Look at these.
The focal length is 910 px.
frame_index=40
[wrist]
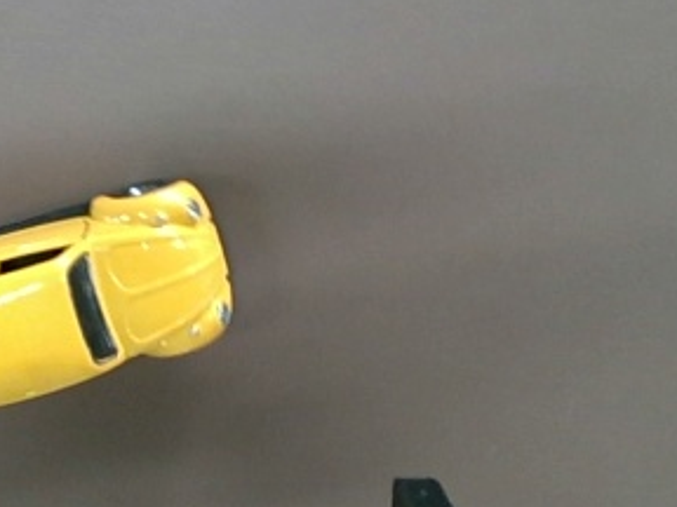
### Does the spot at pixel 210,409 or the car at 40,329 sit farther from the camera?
the spot at pixel 210,409

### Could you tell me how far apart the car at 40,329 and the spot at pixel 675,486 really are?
approximately 20.8 cm

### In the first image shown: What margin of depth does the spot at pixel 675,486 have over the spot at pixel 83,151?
approximately 6.7 cm

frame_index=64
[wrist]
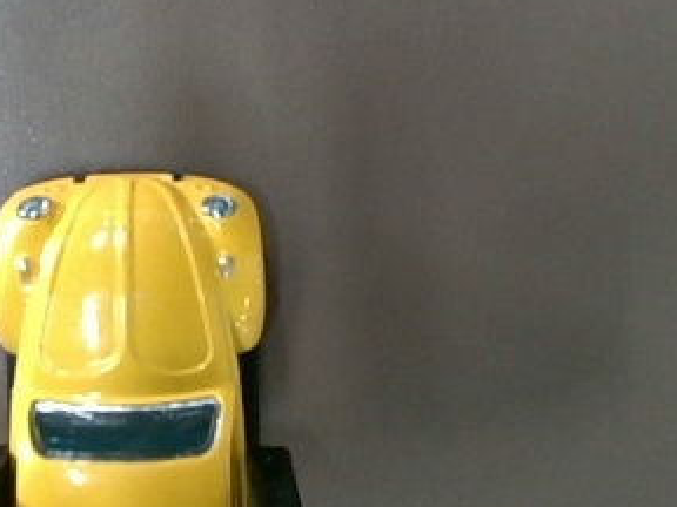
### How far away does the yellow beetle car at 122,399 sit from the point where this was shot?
approximately 13.8 cm

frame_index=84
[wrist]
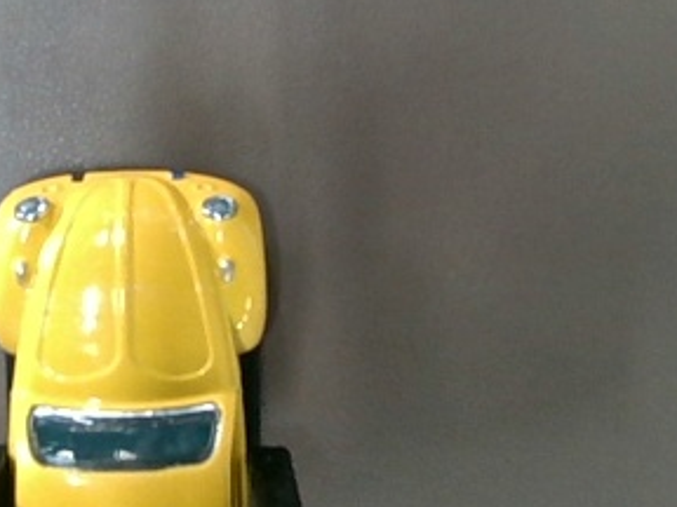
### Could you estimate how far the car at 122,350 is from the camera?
approximately 13.6 cm

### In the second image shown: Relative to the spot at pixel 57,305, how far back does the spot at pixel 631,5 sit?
approximately 3.4 cm

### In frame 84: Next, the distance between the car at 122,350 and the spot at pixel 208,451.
approximately 2.0 cm

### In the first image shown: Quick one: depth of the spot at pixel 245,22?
approximately 25.2 cm

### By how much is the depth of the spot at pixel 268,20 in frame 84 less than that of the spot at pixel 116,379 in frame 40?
11.9 cm

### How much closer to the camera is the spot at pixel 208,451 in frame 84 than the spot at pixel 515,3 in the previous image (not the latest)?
3.0 cm

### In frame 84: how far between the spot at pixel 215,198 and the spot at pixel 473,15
approximately 5.5 cm

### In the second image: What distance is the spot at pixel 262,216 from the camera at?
approximately 16.9 cm

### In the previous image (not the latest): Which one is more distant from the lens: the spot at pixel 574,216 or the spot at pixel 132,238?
the spot at pixel 574,216

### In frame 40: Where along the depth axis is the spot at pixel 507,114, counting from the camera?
approximately 27.5 cm

